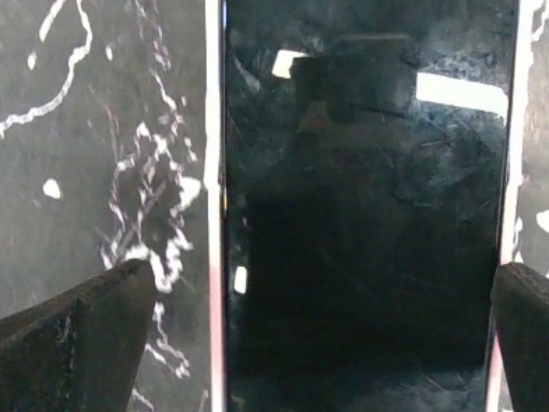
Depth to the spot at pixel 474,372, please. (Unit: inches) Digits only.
6.3
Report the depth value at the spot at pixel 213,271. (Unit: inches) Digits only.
6.4
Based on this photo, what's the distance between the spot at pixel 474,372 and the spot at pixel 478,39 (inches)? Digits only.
3.5
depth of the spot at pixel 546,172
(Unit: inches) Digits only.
5.9
